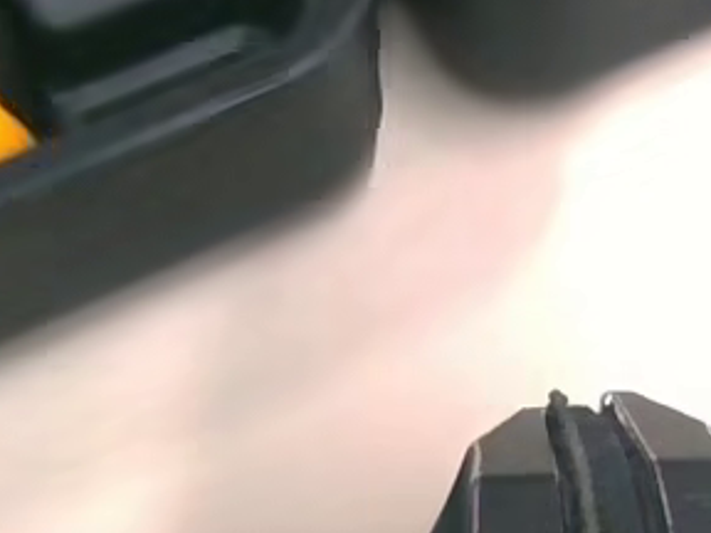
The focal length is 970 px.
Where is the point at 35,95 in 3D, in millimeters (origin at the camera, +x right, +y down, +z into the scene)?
(-38, -21, 129)

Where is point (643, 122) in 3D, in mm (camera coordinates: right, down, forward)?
(39, -20, 131)

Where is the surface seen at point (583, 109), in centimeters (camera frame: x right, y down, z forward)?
(3.1, -2.2, 13.3)

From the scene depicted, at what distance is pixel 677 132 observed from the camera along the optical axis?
0.129m

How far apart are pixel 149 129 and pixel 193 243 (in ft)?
0.064

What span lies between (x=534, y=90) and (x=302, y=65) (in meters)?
0.040

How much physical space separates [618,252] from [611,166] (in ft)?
0.043

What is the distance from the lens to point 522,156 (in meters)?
0.131

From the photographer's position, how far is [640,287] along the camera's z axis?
0.391 feet

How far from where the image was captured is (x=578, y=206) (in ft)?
0.414

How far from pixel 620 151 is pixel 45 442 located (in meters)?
0.080

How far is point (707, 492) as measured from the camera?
0.220 ft

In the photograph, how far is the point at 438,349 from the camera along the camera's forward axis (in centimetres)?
11.9

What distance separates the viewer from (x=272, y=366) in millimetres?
121

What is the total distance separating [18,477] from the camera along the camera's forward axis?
119 millimetres

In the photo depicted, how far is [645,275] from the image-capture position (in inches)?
4.72

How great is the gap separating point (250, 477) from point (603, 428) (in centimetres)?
5.0

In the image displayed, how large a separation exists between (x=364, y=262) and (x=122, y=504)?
0.132 feet
